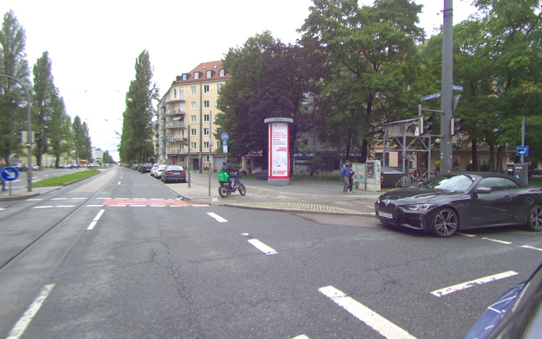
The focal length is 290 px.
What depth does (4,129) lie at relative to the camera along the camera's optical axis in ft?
164

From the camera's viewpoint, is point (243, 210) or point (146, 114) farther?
point (146, 114)

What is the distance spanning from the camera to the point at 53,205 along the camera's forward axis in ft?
31.6

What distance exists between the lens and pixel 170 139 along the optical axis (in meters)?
60.3

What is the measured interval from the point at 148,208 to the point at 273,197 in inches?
211

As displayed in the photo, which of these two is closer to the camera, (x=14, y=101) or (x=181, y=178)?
(x=181, y=178)

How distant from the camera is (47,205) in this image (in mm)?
9587

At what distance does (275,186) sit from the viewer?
57.6ft

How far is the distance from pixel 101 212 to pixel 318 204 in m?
7.08

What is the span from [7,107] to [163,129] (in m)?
29.6

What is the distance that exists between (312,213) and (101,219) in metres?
5.94

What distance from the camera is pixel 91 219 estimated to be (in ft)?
24.3

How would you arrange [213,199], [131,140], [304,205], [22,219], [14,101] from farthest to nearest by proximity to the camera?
[131,140], [14,101], [213,199], [304,205], [22,219]

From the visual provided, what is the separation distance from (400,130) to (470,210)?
13233mm

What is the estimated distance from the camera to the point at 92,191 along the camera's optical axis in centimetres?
1461

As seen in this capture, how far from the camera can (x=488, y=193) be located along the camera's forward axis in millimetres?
6622

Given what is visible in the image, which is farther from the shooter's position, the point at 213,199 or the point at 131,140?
the point at 131,140

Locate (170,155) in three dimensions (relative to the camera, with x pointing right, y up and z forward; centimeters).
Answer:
(-2153, 288, 6066)

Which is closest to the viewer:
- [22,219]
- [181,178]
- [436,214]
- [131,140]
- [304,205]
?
[436,214]

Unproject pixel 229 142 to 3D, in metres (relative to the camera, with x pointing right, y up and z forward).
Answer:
(-3.64, 2.32, 25.16)

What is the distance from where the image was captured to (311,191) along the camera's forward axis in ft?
50.0

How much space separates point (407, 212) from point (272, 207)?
14.8 feet

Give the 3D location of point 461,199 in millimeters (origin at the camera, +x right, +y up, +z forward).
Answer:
(4187, -641, 6360)
